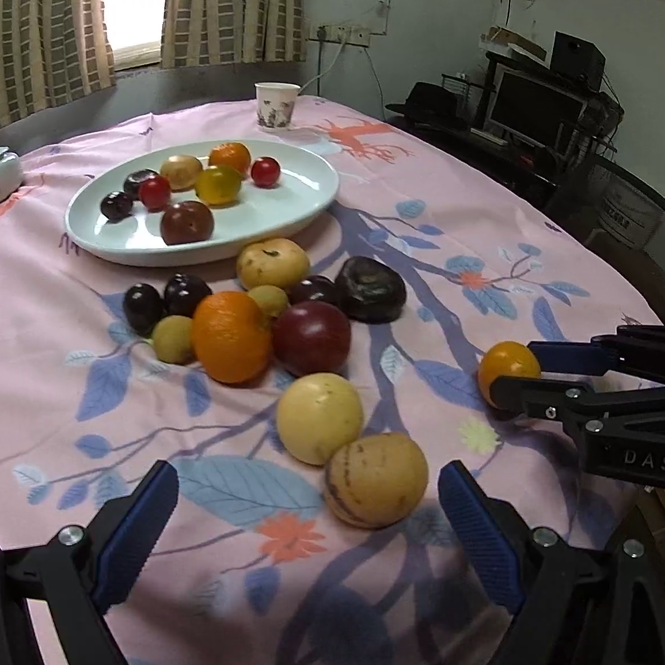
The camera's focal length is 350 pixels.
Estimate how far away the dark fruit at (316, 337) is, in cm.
17.3
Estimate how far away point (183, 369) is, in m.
0.181
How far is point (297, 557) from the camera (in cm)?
12.1
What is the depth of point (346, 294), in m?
0.208
